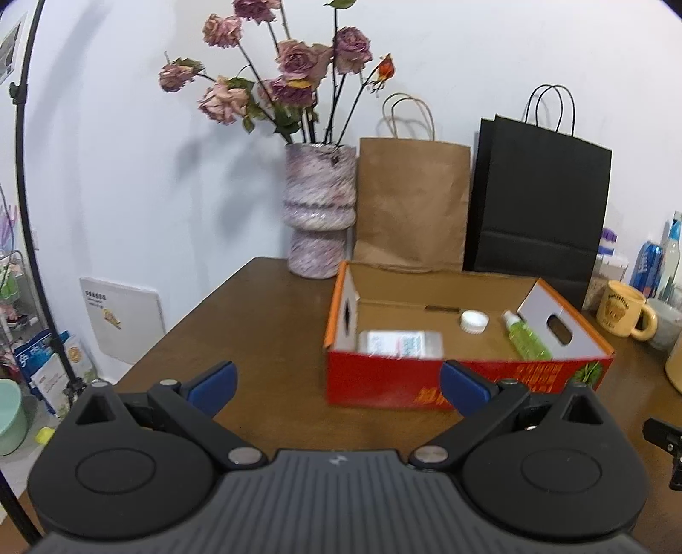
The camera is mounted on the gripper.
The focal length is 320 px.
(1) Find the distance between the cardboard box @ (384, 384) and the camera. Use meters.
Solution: 0.272
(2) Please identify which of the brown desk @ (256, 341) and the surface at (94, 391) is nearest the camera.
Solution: surface at (94, 391)
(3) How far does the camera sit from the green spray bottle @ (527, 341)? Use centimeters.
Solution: 35.8
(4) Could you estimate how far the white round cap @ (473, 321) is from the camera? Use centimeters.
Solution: 42.3
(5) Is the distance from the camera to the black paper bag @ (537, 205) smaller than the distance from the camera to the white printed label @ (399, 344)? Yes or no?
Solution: No.
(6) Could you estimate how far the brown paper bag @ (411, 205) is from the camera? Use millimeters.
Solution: 530
